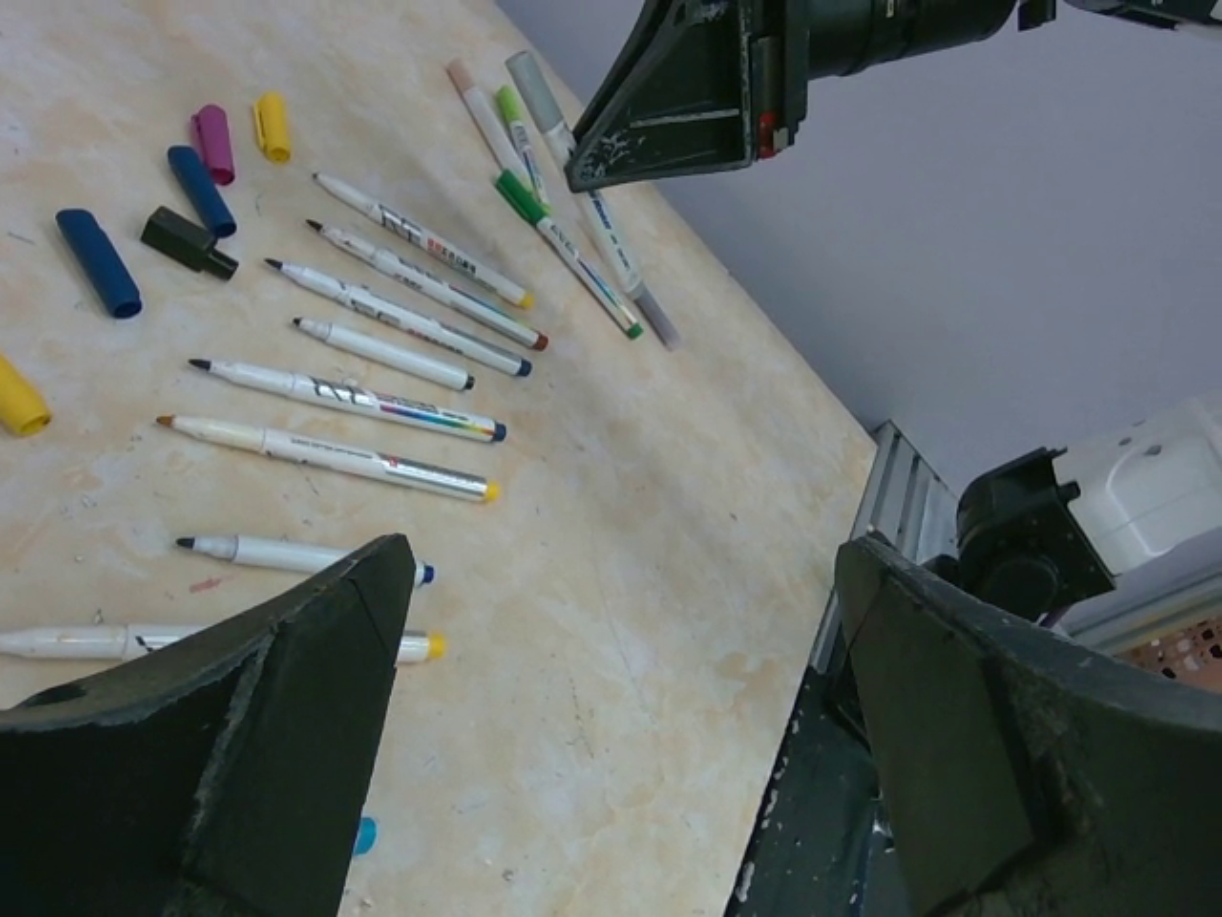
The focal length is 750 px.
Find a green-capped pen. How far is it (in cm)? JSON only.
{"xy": [510, 190], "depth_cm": 49.1}
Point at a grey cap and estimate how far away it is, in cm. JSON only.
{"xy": [524, 67], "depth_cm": 30.6}
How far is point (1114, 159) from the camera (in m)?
0.59
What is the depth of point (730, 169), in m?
0.33
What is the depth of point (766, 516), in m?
0.49
